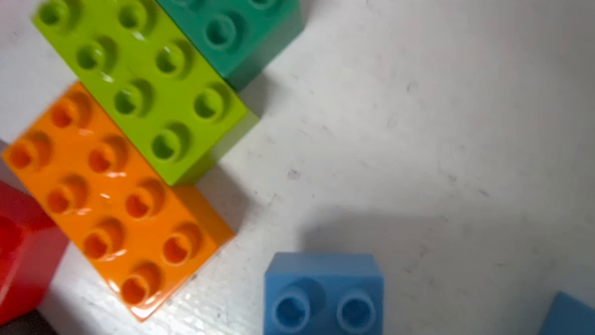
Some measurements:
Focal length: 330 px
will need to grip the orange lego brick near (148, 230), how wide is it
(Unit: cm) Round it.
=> Around 3 centimetres
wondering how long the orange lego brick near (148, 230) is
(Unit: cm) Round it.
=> Around 6 centimetres
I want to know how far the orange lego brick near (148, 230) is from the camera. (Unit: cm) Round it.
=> Around 10 centimetres
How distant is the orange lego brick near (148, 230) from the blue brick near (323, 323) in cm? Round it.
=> Around 6 centimetres
